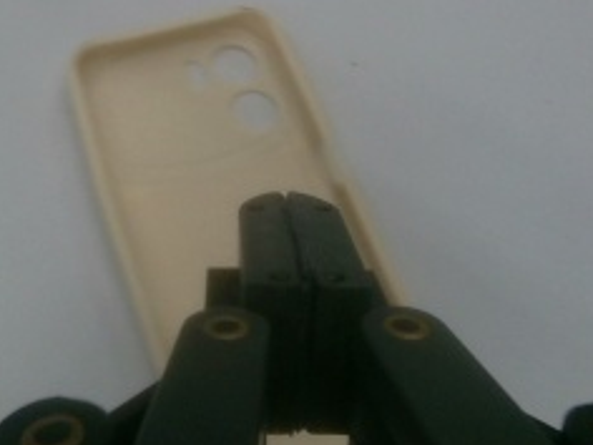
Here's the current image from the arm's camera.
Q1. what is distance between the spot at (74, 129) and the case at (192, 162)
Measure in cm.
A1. About 4.4 cm apart.

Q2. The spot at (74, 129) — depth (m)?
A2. Depth: 0.188 m.

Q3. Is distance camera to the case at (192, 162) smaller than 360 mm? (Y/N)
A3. Y

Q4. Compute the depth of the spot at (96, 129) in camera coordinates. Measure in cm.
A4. Estimated at 18.9 cm.

